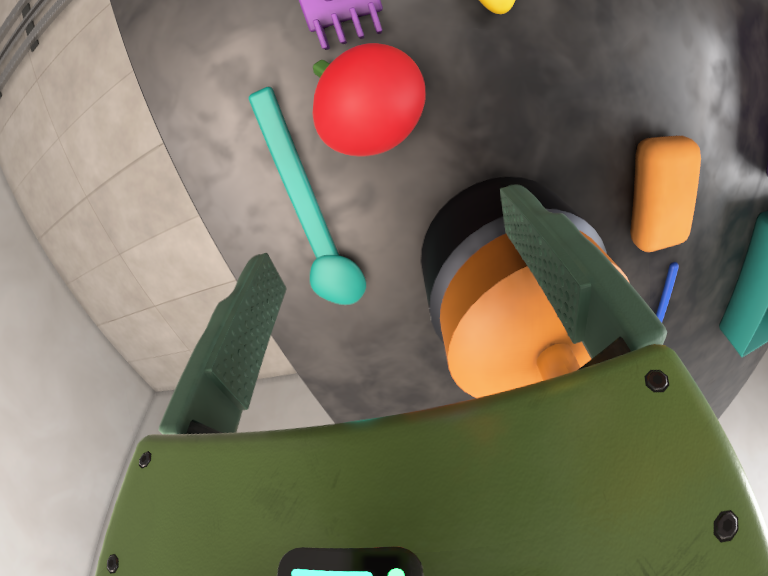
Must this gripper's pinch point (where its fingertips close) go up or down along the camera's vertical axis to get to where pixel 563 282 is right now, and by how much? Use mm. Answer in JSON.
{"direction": "down", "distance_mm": 19}

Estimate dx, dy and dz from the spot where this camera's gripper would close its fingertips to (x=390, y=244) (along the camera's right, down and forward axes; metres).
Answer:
(0.004, -0.009, 0.086)

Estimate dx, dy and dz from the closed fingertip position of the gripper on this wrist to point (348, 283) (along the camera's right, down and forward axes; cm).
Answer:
(-2.5, 1.7, 9.2)

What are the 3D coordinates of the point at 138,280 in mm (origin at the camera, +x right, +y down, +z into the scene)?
(-1178, -36, 1327)

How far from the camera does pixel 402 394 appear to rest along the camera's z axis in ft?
1.09

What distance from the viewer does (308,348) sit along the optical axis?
291 mm

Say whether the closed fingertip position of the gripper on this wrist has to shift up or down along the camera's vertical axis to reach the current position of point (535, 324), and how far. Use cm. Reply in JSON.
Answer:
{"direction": "down", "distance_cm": 3.7}

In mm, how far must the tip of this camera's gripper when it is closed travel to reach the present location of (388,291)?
112

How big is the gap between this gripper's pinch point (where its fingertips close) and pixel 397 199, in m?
0.08

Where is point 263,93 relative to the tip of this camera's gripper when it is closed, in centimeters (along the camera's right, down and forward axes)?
(-6.9, -9.0, 1.7)

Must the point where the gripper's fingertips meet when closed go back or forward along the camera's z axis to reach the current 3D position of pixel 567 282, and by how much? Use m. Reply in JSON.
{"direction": "back", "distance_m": 0.063}

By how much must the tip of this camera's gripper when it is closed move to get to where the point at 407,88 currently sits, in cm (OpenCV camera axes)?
(1.0, -6.8, -1.3)

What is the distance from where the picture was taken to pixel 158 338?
5.109 ft

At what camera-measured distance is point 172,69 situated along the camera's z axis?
150 millimetres

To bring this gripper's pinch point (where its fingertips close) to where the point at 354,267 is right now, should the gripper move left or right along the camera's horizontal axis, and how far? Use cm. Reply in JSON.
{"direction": "left", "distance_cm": 2.1}

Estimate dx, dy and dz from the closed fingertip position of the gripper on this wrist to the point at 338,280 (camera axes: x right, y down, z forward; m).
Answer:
(-0.032, 0.015, 0.089)

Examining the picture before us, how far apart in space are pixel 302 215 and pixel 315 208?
0.033 feet

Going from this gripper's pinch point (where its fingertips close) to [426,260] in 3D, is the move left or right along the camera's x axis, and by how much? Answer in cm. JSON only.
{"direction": "right", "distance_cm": 2.6}

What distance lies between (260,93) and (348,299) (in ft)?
0.50
